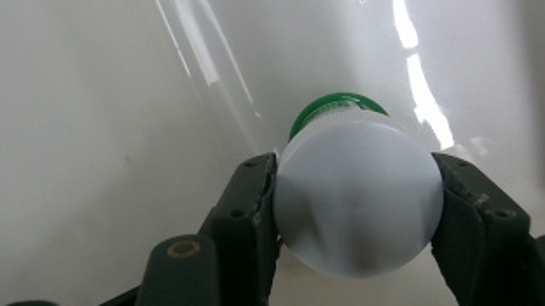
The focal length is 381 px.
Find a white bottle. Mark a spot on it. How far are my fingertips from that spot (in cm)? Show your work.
Where the fingertips would meet: pixel (352, 186), depth ≈ 11.2 cm
White bottle: pixel (355, 172), depth ≈ 8.5 cm
Ahead = object depth − fingertip depth = 8.5 − 11.2 = -2.7 cm
Right of the fingertips ≈ -0.1 cm
Down from the fingertips ≈ -0.5 cm
Straight-line distance = √(ahead² + right² + down²) = √((-2.7)² + (-0.1)² + (-0.5)²) = 2.7 cm
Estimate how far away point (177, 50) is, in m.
0.151
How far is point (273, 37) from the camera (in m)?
0.150
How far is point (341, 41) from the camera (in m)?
0.151
